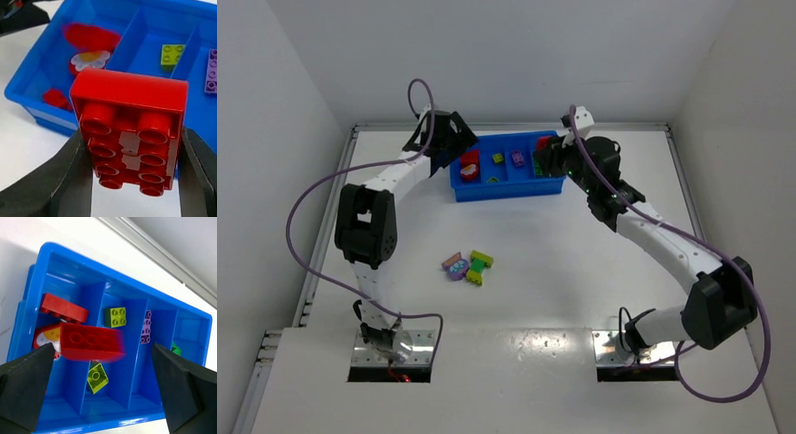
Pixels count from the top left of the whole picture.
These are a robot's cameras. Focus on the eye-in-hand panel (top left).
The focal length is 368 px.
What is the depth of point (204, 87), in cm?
47.1
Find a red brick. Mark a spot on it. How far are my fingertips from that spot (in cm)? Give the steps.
Where the fingertips would meet: pixel (135, 137), depth ~ 14.9 cm
Red brick: pixel (131, 121), depth ~ 10.7 cm
Forward = object depth - fingertip depth = 10.7 - 14.9 = -4.2 cm
Right of the fingertips ~ 0.0 cm
Down from the fingertips ~ -1.1 cm
Total distance = sqrt(forward**2 + right**2 + down**2) = sqrt((-4.2)**2 + 0.0**2 + (-1.1)**2) = 4.3 cm
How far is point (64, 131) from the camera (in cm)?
46.3
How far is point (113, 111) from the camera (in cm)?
10.5
